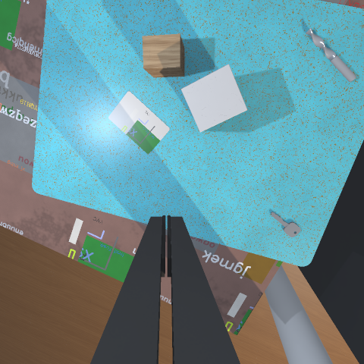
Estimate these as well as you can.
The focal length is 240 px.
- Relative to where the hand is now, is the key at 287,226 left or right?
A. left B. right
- B. right
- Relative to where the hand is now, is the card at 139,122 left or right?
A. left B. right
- A. left
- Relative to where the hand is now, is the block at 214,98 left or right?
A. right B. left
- A. right
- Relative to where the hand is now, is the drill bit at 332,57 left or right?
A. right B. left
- A. right
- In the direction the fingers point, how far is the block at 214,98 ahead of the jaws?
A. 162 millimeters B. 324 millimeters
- A. 162 millimeters
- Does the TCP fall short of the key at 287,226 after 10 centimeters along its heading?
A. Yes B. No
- A. Yes
